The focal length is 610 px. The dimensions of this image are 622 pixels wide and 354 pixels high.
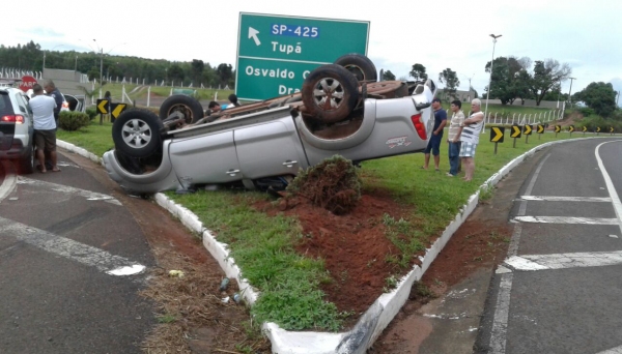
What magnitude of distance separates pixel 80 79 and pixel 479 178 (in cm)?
3989

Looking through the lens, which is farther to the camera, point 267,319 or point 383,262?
point 383,262

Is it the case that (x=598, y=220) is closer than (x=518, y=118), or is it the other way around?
(x=598, y=220)

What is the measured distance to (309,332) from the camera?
4180 millimetres

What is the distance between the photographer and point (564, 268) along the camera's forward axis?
258 inches

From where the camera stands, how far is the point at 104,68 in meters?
66.2

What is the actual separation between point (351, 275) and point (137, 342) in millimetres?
1928

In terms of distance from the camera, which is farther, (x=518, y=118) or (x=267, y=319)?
(x=518, y=118)

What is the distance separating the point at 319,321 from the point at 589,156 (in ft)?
76.5

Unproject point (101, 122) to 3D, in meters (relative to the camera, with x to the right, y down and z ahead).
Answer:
(-7.75, -2.01, 22.50)

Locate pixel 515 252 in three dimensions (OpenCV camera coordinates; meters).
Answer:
(2.40, 0.88, 7.16)

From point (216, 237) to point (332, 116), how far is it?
2.35 meters

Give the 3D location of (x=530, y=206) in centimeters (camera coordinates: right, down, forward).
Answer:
(368, 50, 1023)

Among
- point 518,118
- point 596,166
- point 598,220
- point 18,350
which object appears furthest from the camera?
point 518,118

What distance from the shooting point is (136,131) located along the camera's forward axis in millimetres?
8859

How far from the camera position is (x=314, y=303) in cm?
455

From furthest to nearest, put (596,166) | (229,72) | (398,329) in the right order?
(229,72)
(596,166)
(398,329)

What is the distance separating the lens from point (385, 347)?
450 centimetres

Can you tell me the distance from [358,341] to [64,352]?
1.95 metres

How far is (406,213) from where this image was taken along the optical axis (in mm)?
7805

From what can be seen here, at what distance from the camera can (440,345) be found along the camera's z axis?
15.1 feet

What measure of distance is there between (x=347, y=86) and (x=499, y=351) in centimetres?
421

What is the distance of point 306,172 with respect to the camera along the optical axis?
7.24 m
